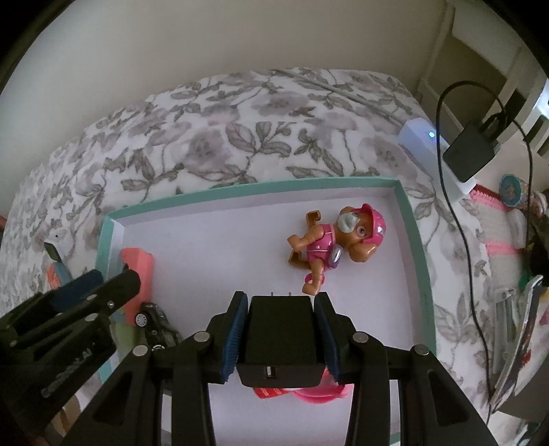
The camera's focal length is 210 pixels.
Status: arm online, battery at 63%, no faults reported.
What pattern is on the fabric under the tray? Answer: The fabric has a floral and leaf pattern.
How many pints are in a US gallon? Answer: There are 8 pints in a US gallon.
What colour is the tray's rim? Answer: The rim is teal green.
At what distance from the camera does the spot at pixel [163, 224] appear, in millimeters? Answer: 188 mm
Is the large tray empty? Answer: No, it has several items in it.
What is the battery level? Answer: 63%
